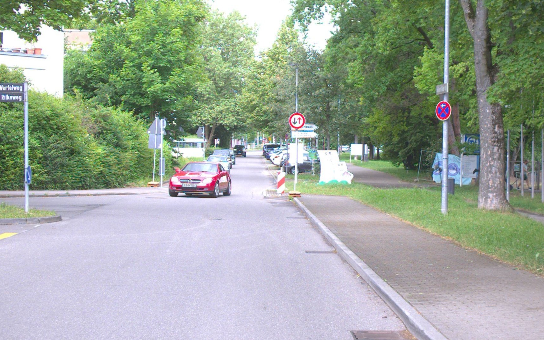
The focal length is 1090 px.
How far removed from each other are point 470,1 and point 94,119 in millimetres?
19829

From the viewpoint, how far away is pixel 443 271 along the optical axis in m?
13.8

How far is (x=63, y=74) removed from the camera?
172 ft

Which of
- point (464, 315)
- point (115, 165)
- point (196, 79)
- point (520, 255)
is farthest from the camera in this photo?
point (196, 79)

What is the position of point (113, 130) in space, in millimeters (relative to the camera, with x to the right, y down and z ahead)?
(-6264, -1552, 43109)

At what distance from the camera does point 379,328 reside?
998 centimetres

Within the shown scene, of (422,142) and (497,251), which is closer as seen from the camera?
(497,251)

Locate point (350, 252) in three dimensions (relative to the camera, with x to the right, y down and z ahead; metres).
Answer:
(1.23, 1.29, 17.14)

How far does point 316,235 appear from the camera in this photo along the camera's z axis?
2153cm

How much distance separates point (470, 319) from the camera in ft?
32.1

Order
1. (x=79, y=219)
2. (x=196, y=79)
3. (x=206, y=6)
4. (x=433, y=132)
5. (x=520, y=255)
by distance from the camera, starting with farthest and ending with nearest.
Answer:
(x=433, y=132), (x=206, y=6), (x=196, y=79), (x=79, y=219), (x=520, y=255)

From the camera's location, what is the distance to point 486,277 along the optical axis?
1317 cm

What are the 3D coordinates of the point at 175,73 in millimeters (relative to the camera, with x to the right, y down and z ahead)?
(-5426, -5406, 61330)

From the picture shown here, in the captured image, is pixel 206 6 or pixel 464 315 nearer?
pixel 464 315

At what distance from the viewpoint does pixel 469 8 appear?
28234mm

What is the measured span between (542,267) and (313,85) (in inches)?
1641

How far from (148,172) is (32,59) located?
7065 mm

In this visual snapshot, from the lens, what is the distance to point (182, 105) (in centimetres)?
6081

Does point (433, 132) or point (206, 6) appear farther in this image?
point (433, 132)

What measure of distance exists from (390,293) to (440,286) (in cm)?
86

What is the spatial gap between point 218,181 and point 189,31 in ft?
72.9

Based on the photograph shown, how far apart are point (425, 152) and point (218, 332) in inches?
2699

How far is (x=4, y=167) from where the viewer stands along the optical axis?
36.0 metres
